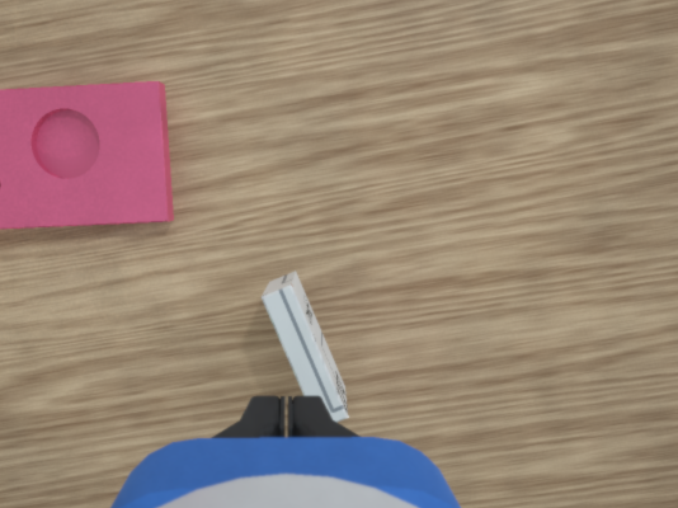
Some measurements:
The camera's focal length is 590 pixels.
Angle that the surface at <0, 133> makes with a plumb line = 90°
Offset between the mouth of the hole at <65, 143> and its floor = 0.5 cm
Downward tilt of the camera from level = 83°
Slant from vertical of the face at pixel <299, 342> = 90°
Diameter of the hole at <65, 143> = 2.8 cm
